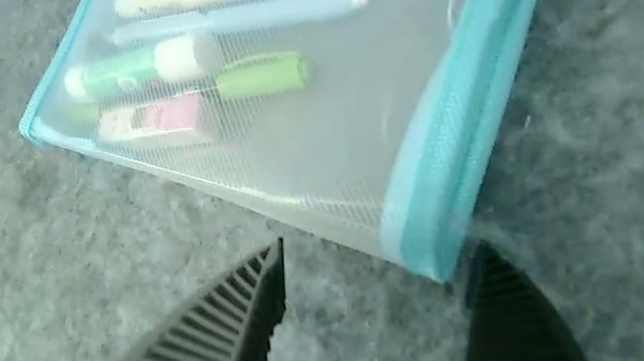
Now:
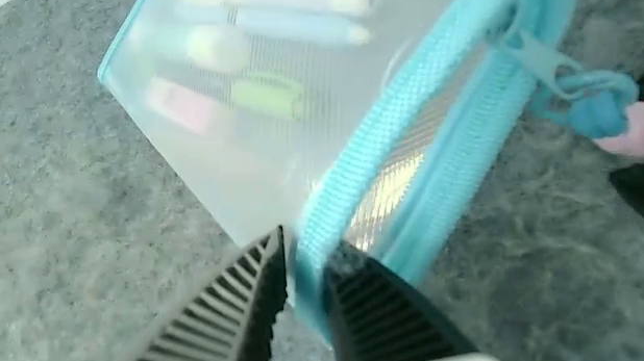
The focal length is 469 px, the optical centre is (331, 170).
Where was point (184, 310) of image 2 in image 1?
on the gripper
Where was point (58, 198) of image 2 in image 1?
out of view
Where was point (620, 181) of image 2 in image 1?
moved
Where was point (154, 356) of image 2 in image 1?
on the gripper
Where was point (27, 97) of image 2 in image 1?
out of view
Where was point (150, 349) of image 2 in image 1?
on the gripper
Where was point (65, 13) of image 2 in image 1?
out of view
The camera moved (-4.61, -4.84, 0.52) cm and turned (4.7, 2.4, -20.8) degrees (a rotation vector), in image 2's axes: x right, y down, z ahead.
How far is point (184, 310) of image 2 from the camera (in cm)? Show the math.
Match in image 1: it moves with the camera, so can't triangulate
Estimated depth ≈ 9.5 cm
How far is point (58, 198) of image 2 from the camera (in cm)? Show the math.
Match in image 1: out of view, so can't triangulate
Estimated depth ≈ 24.1 cm
